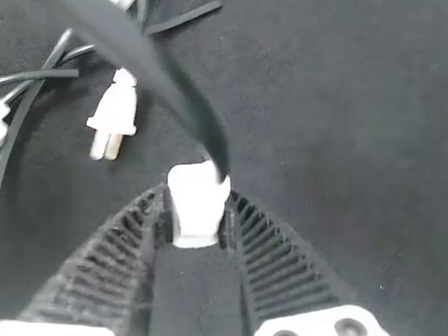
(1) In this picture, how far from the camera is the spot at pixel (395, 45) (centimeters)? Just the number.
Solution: 22.9
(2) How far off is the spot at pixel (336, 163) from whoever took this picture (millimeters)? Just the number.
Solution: 220
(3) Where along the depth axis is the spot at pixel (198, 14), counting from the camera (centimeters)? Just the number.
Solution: 22.4
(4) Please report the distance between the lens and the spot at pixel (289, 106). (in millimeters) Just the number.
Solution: 222
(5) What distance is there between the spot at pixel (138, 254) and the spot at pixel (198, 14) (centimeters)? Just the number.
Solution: 16.4
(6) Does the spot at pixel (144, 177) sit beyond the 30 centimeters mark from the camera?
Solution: Nope.
